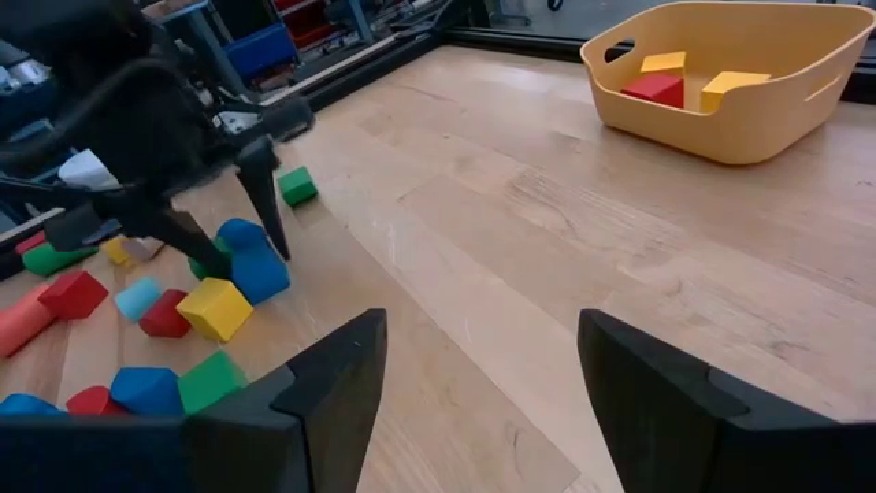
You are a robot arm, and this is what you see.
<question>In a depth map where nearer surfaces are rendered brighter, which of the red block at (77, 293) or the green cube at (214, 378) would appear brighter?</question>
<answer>the green cube</answer>
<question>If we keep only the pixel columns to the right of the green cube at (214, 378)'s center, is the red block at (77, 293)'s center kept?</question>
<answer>no</answer>
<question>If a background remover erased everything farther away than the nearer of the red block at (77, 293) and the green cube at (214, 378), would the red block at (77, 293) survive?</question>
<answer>no</answer>
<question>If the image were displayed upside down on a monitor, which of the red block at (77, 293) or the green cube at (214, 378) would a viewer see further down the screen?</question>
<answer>the red block</answer>
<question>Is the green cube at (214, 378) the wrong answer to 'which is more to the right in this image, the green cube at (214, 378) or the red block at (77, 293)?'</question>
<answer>no</answer>
